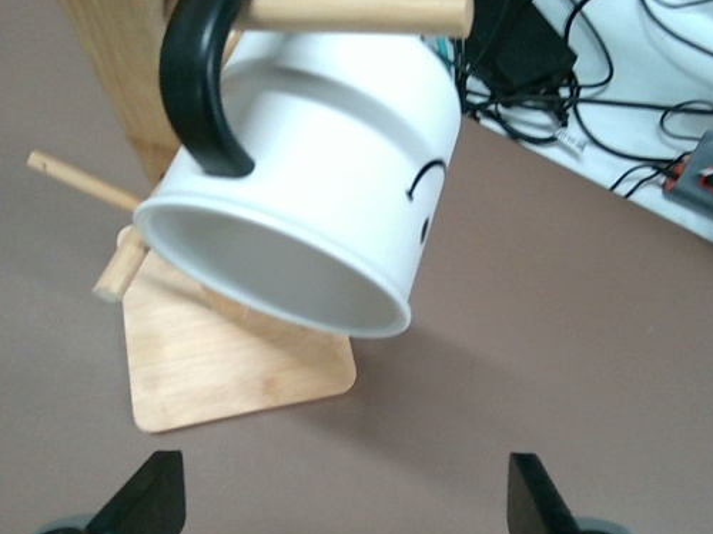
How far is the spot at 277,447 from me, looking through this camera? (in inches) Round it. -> About 16 in
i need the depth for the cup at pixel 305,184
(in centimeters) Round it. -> About 15 cm
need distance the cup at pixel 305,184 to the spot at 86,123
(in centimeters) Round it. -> About 40 cm
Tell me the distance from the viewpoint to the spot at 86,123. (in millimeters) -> About 476 mm
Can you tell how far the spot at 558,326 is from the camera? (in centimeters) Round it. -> About 45 cm
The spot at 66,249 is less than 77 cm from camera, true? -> Yes
